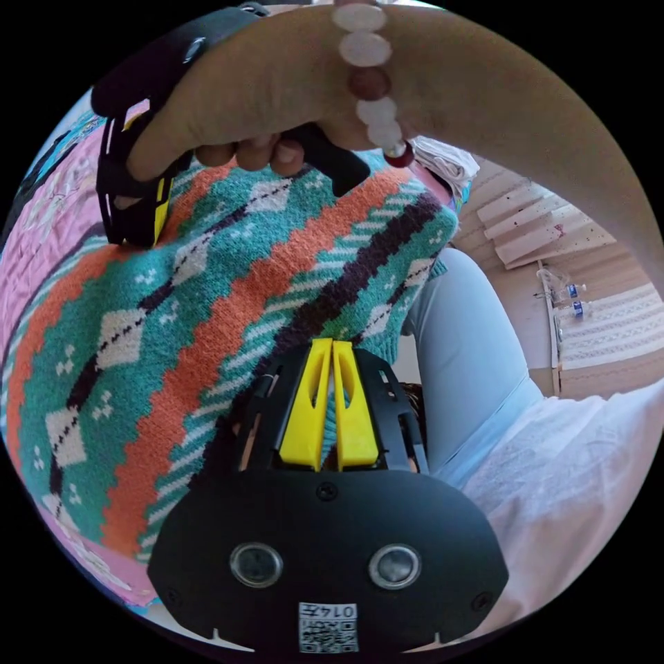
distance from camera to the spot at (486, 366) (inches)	8
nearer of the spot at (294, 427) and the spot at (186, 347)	spot at (294, 427)
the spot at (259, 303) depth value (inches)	6
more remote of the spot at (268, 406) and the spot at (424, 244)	spot at (424, 244)
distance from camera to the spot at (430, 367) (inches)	11
